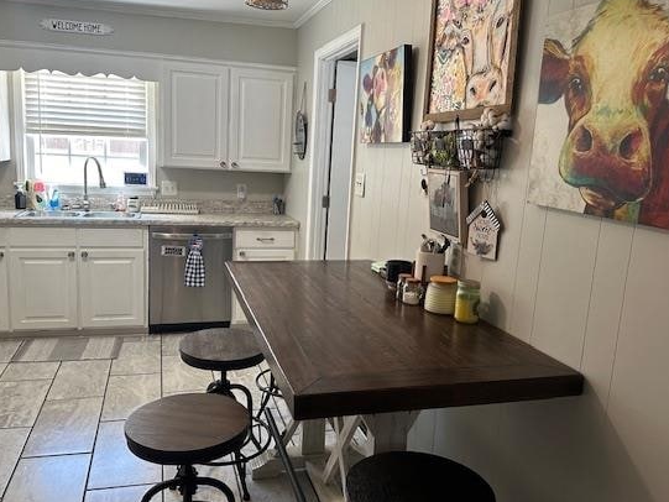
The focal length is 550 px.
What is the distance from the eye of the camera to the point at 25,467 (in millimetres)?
2404

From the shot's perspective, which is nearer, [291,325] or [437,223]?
[291,325]

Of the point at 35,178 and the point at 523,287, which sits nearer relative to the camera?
the point at 523,287

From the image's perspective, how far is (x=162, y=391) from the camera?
10.7 feet

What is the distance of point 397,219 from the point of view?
255 centimetres

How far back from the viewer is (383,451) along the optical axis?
64.1 inches

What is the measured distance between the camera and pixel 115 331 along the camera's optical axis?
417 centimetres

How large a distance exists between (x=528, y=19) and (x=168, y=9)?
3286mm

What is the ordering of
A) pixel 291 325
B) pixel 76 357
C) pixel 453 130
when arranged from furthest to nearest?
pixel 76 357 > pixel 453 130 > pixel 291 325

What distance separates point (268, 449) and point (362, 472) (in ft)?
4.38

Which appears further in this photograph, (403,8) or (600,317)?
(403,8)

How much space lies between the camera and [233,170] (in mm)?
4476

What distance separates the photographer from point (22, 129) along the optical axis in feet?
13.8

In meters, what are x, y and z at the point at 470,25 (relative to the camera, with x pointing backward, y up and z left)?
(-1.94, 0.79, -0.48)

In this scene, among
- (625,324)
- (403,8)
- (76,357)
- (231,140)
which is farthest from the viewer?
(231,140)

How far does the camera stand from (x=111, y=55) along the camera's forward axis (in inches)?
162

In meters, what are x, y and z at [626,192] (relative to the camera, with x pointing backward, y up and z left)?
(-1.30, 0.14, -0.68)

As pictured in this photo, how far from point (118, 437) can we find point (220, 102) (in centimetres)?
267

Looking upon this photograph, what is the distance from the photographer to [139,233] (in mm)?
4031

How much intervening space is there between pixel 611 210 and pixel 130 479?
2165mm

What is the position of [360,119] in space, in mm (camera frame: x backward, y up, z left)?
(-2978, 714, -139)

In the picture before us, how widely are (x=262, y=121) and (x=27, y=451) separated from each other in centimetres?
290

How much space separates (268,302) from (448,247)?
71 centimetres
